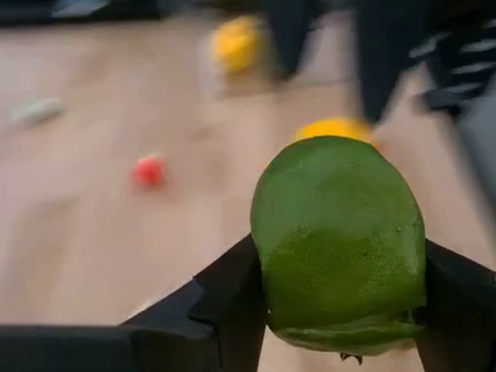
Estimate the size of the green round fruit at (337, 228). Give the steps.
Physical size: about 4.6 cm
Edges: (337, 137), (337, 351)
Size in the image = 351 - 137 = 214 px
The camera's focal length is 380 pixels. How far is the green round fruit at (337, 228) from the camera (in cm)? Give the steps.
Depth = focal length * physical size / size in the image = 380 * 4.6 / 214 = 8.2 cm
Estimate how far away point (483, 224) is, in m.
0.339
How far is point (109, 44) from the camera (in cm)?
49.0
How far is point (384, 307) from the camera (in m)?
0.076
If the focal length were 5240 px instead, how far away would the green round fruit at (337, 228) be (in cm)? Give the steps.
Depth = focal length * physical size / size in the image = 5240 * 4.6 / 214 = 112.6 cm
